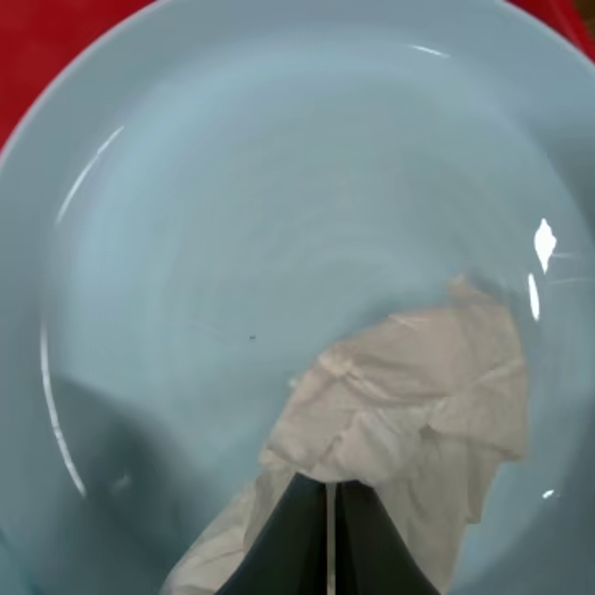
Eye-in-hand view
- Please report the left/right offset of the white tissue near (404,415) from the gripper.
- 1.8 cm to the right
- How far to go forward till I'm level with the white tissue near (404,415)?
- 4.1 cm
